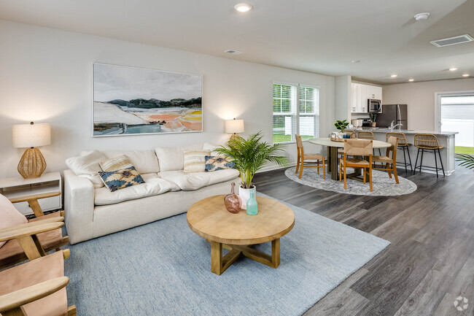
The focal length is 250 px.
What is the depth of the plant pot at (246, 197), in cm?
248.4
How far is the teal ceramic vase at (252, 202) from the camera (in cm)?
236.5
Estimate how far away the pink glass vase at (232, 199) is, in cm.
240.0
